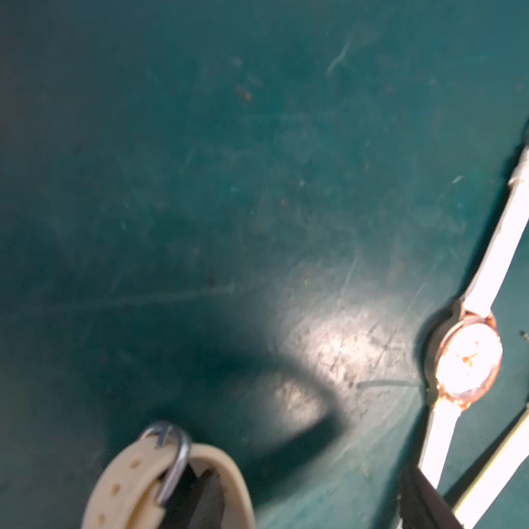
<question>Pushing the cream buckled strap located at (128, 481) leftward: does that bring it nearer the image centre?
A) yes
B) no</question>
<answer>B</answer>
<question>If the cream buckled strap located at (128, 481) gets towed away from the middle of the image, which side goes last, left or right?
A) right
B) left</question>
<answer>A</answer>
